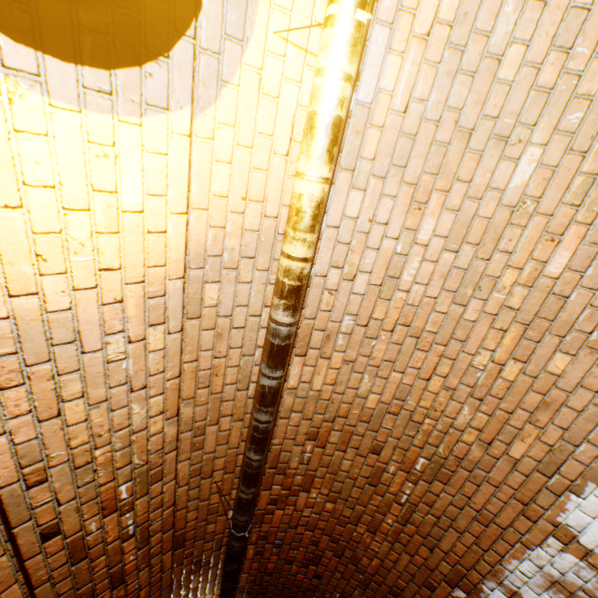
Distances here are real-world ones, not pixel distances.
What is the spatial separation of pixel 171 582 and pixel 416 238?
12.1 ft

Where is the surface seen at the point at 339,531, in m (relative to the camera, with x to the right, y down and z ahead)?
(0.42, 2.38, 3.07)

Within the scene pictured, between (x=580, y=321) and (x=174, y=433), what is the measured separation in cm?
253

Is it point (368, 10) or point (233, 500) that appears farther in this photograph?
point (233, 500)

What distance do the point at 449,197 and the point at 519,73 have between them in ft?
1.99

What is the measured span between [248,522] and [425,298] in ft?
6.68

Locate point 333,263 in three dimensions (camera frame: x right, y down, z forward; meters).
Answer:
(0.21, -0.22, 1.86)

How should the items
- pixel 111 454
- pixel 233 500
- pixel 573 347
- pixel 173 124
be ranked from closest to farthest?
pixel 173 124 → pixel 111 454 → pixel 573 347 → pixel 233 500

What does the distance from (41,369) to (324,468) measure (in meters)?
2.34

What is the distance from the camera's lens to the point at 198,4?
112 centimetres

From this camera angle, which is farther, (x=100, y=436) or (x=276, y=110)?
(x=100, y=436)

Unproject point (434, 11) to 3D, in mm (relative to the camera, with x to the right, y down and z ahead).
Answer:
(612, -1303, 1355)

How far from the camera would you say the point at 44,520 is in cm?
156

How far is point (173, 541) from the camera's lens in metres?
2.48

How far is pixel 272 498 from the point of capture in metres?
2.88

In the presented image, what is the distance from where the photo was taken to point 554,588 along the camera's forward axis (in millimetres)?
2129

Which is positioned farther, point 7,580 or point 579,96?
point 7,580

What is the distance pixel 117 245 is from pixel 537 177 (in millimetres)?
2078

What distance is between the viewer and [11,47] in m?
0.82

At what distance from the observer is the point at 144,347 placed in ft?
4.91

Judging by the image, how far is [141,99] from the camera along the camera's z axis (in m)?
1.05

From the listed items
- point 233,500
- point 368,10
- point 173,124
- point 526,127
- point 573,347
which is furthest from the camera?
point 233,500

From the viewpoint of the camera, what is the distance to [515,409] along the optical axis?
79.7 inches
